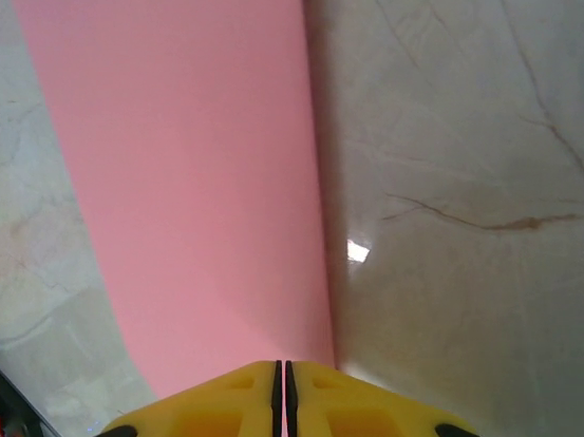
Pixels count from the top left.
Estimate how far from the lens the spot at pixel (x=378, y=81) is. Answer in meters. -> 0.074 meters
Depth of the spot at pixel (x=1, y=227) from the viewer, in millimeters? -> 229 millimeters
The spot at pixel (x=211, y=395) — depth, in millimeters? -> 71 millimeters
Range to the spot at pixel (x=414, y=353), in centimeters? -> 8.7 centimeters
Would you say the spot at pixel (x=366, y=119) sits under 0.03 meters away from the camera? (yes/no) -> no
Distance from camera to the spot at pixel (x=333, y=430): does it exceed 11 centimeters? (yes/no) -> no
